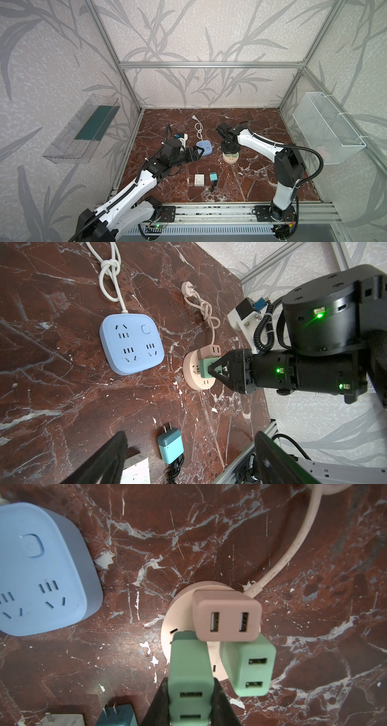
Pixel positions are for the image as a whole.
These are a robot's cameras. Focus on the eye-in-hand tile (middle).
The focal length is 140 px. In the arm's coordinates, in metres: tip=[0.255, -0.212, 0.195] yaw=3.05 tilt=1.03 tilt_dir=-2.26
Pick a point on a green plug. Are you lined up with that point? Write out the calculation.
Green plug: at (204, 367)
Where the gripper would land, going straight down: (114, 424)
Offset right in the image ≈ 0.151 m
Offset up in the image ≈ 0.106 m
Image right, in the arm's axes = (cos(yaw), sin(yaw)) = (cos(3.05), sin(3.05)) = (-0.996, 0.091)
Image up, in the arm's axes = (-sin(yaw), cos(yaw)) = (-0.091, -0.996)
Move = offset right × image right + offset up × image up = 0.151 × (-0.996, 0.091) + 0.106 × (-0.091, -0.996) = (-0.160, -0.092) m
Target = tip + move = (0.255, -0.212) + (-0.160, -0.092) = (0.095, -0.304) m
Distance to move = √((-0.160)² + (-0.092)²) = 0.185 m
Lined up (within 0.02 m)? 0.185 ≥ 0.02, so no
